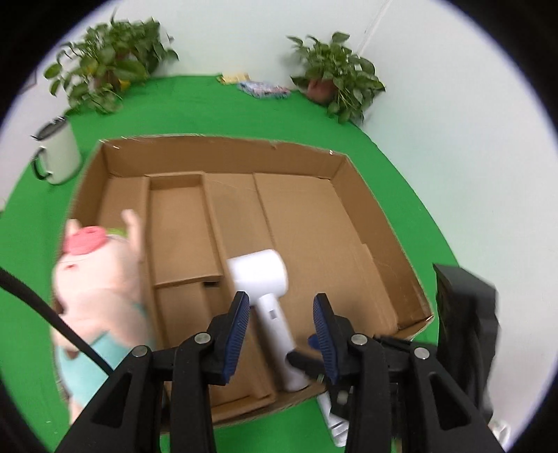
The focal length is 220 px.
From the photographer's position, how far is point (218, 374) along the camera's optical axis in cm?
6.2

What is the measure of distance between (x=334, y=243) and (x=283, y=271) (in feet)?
0.49

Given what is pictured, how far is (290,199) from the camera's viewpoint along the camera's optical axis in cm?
35.9

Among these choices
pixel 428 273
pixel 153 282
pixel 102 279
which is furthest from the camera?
pixel 428 273

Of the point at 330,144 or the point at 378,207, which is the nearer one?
the point at 378,207

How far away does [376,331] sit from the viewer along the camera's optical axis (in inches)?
10.64

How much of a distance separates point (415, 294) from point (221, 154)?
0.37 meters

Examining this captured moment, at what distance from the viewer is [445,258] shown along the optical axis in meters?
0.48

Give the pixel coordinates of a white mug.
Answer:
(58, 153)

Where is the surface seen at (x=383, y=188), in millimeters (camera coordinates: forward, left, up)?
(548, -291, 145)

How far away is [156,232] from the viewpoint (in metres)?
0.20

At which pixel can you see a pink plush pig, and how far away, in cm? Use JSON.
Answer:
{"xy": [101, 289], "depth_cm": 10.4}

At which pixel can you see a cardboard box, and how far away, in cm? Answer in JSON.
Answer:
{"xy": [223, 153], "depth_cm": 31.4}

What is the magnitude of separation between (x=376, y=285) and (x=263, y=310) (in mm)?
206

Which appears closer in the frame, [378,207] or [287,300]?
[287,300]

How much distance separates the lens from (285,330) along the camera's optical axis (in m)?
0.20

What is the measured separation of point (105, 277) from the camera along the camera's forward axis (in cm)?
11.2

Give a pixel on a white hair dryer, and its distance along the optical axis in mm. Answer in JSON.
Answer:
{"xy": [267, 300], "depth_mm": 209}

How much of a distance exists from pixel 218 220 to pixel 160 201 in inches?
3.58

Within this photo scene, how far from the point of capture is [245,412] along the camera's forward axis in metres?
0.12

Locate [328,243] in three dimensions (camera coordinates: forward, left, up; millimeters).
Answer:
(335, -76, -7)
